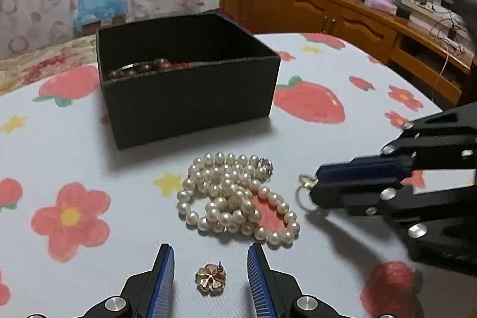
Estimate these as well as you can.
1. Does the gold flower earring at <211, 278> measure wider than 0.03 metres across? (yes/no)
No
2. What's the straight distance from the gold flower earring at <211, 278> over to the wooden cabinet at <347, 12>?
148.1 centimetres
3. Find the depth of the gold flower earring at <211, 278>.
13.3 centimetres
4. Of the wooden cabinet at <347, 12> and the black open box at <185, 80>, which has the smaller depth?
The black open box
